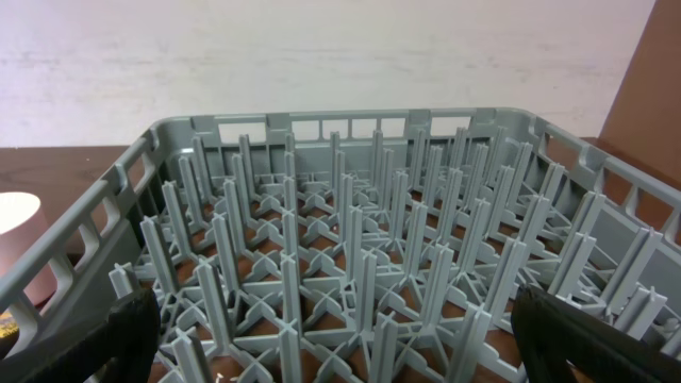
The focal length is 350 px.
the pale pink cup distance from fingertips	306 mm
